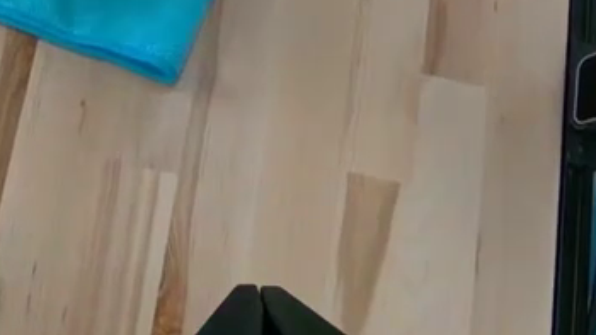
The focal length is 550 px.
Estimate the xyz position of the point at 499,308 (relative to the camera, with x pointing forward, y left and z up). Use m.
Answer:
(0.328, -0.114, -0.082)

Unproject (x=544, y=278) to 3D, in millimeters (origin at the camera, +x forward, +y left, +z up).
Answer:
(341, -142, -66)

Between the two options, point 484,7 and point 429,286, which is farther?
point 484,7

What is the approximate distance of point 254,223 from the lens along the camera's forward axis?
11.72 inches

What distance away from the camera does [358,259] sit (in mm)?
310

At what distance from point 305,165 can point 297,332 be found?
9.21 inches

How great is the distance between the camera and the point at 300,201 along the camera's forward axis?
12.14 inches

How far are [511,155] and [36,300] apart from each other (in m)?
0.283

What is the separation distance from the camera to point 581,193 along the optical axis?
360 mm

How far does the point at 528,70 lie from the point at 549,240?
0.346 feet

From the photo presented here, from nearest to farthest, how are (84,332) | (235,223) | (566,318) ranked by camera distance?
(84,332) < (235,223) < (566,318)

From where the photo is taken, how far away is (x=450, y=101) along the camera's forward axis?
1.145 ft

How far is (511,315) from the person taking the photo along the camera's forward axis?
0.330 metres

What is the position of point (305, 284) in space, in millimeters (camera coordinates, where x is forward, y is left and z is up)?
(298, -3, -64)

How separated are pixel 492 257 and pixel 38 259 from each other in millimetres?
253

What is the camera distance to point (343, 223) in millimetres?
312

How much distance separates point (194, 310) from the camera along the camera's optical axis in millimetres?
278

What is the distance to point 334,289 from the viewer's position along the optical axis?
0.993ft

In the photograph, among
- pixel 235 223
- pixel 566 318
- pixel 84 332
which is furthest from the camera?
pixel 566 318

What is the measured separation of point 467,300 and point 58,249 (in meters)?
0.227

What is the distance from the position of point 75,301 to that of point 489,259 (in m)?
0.233

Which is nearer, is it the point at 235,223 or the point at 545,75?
the point at 235,223

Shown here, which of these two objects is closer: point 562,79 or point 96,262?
point 96,262
